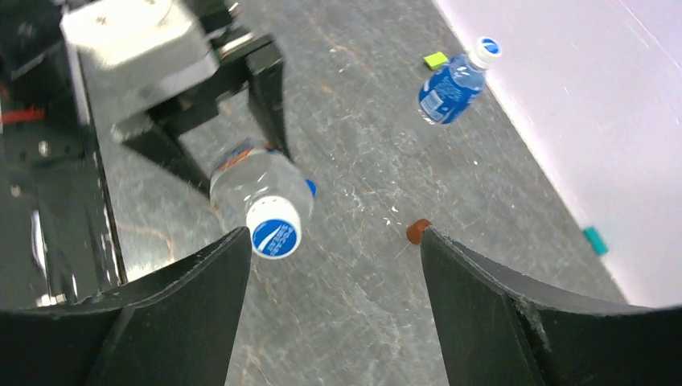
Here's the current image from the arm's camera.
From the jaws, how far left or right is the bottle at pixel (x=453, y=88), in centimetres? right: 14.4 centimetres
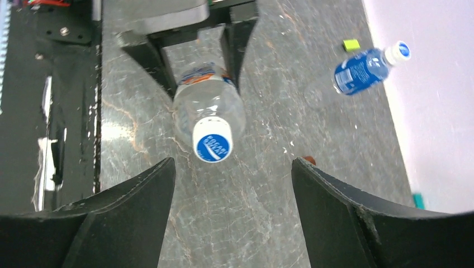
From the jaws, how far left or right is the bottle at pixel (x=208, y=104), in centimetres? left: 2.2 centimetres
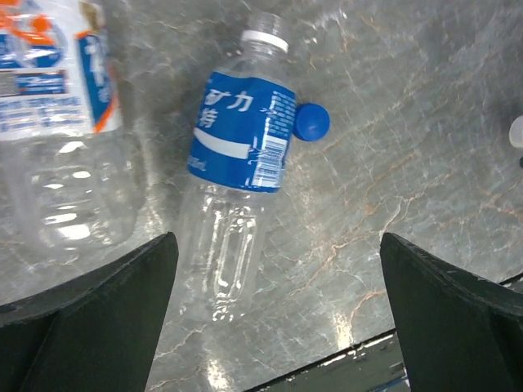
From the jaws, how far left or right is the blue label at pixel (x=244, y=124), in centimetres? left: 2.0 centimetres
